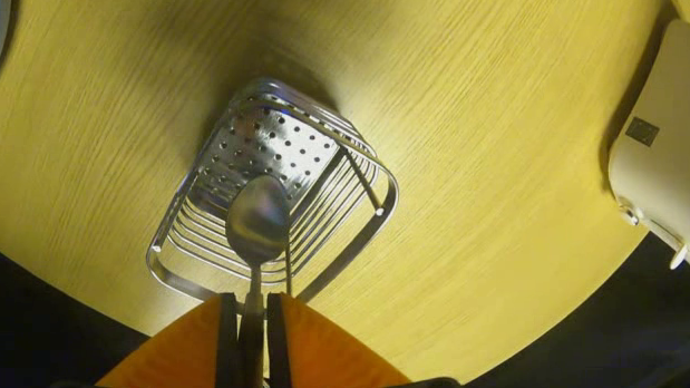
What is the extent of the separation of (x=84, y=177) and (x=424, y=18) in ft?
0.868

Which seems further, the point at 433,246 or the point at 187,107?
the point at 433,246

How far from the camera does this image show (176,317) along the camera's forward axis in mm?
288

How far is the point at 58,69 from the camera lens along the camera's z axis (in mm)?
172

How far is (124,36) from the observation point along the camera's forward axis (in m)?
0.173

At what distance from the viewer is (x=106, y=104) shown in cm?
19.2

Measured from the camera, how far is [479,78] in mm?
221

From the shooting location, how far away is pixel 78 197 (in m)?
0.221

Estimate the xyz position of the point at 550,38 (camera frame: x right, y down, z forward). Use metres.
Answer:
(0.159, -0.119, 0.214)

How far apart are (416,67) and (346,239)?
14.3cm

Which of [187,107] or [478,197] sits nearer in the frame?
[187,107]

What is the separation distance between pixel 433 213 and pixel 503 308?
0.186m

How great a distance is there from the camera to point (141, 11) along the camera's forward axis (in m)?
0.168

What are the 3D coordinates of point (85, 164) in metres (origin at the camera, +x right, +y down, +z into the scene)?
(-0.180, -0.021, 0.209)

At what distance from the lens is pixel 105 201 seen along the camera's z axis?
22.6 centimetres

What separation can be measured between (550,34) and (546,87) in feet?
0.148

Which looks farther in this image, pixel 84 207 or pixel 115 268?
pixel 115 268

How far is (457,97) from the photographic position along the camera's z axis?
0.226 m

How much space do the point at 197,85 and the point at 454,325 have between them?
13.43 inches

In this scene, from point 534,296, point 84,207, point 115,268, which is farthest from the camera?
point 534,296

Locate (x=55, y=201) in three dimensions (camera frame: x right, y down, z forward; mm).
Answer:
(-221, 12, 219)

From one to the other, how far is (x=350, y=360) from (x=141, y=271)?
23.2 centimetres

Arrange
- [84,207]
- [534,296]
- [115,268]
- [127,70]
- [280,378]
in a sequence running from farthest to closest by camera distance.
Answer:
[534,296], [115,268], [84,207], [127,70], [280,378]
